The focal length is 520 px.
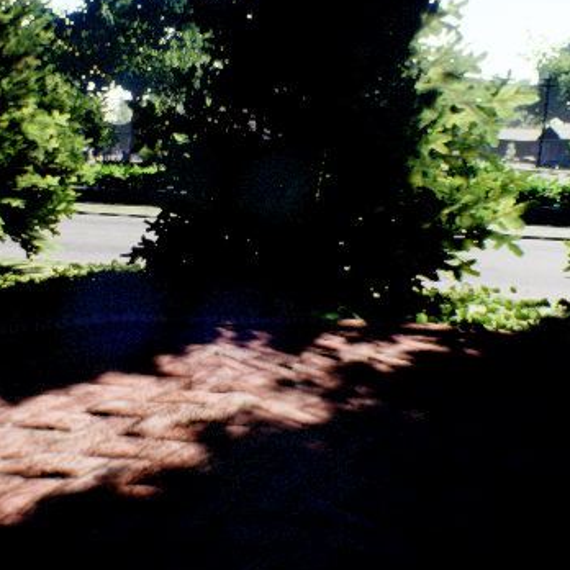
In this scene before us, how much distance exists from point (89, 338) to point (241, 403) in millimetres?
1593

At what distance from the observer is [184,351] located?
4.11m

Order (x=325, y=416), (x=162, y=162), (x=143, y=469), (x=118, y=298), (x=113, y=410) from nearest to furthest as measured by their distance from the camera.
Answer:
(x=143, y=469) → (x=113, y=410) → (x=325, y=416) → (x=118, y=298) → (x=162, y=162)

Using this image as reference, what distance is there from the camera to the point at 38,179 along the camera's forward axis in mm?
7929

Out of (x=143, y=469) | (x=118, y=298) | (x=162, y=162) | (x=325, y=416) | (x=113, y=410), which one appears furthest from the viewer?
(x=162, y=162)

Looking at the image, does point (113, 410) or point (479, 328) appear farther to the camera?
point (479, 328)

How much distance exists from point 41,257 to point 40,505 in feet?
42.8

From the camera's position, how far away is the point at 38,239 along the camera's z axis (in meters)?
8.02

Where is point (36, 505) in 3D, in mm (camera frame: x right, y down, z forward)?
(-1130, 993, 2312)

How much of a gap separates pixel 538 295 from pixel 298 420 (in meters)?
11.2

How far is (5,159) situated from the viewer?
257 inches

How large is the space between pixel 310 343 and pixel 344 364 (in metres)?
0.44

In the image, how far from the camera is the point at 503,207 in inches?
247

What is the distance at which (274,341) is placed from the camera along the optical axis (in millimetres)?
4624

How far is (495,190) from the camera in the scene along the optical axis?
6601 millimetres

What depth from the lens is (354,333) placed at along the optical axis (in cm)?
516

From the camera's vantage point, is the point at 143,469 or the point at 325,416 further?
the point at 325,416

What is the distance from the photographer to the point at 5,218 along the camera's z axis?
7.44m

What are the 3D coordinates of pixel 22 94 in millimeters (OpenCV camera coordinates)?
(-4488, -3236, 8119)

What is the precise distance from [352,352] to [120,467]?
248 cm

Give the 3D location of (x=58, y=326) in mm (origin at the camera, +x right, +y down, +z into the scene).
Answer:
(-1931, 358, 4234)

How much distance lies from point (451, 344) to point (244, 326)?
195 centimetres

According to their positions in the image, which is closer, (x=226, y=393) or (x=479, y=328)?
(x=226, y=393)
